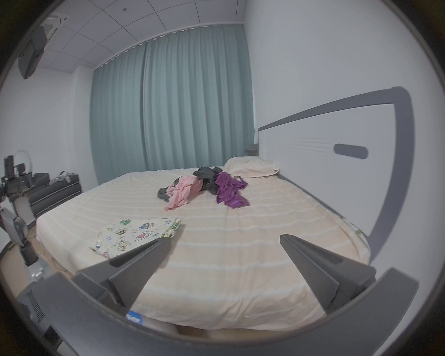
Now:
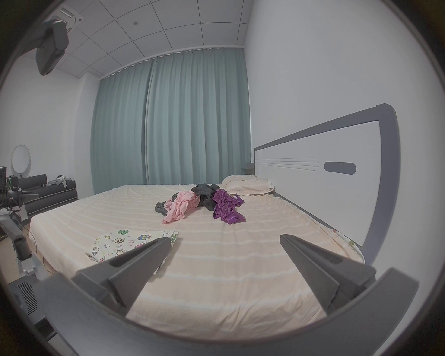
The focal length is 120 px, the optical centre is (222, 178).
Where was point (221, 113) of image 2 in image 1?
[222, 93]
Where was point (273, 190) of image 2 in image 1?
[278, 172]
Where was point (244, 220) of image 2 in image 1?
[248, 203]
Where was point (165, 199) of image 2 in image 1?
[167, 184]
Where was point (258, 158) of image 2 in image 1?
[262, 138]
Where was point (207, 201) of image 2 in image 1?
[210, 185]
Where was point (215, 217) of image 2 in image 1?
[218, 201]
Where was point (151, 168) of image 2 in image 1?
[153, 154]
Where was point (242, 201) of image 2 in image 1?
[246, 184]
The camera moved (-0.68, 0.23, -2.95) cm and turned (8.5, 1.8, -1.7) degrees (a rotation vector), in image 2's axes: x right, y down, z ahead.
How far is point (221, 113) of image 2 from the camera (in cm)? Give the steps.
Match in image 1: (222, 93)
Lens distortion: too large to triangulate
Depth by eye ≈ 174.9 cm
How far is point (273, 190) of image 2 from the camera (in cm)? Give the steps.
Match in image 1: (278, 172)
Lens distortion: small
Without the rotation = (278, 172) rotated by (-8.5, -1.8, 1.7) degrees = (274, 191)
Shift in x = 274 - 273 = 1 px, too small to triangulate
Depth by eye ≈ 97.1 cm
